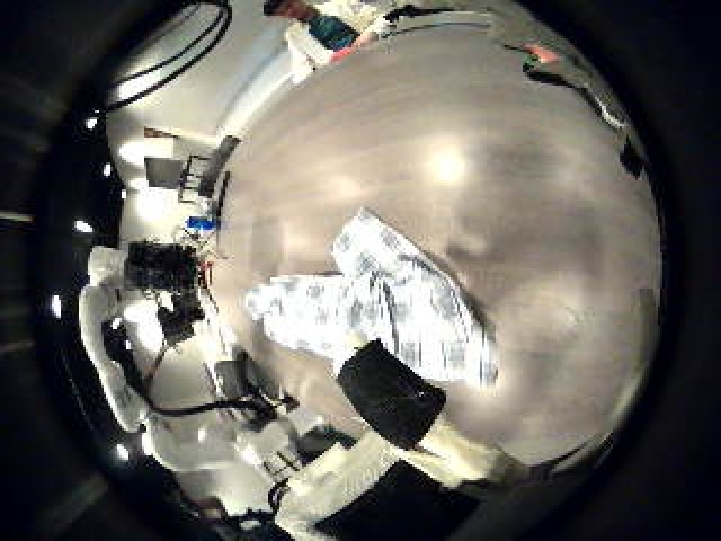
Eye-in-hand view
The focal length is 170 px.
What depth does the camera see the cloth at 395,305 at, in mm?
around 225 millimetres

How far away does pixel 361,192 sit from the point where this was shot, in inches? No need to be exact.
around 12 inches

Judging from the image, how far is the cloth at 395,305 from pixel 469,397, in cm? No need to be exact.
around 20 centimetres

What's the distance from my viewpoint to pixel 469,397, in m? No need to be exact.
around 0.19 metres

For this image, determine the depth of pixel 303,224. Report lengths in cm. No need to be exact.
around 39 centimetres

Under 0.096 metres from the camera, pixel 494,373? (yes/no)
no

